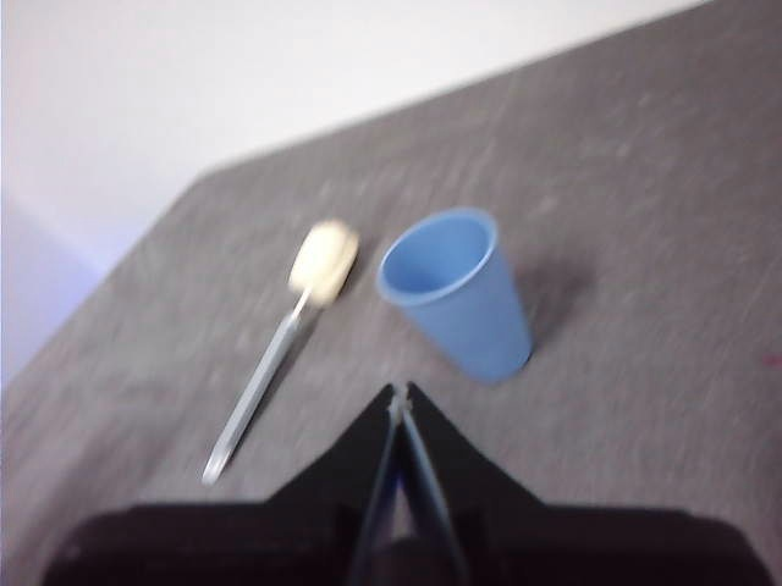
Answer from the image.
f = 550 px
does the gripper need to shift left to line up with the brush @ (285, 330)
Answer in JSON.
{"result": true}
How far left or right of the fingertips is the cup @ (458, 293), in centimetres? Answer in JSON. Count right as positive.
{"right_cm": 3.5}
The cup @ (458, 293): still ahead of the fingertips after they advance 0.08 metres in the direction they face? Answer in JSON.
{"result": true}
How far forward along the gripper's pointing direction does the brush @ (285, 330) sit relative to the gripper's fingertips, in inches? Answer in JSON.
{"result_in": 14.3}
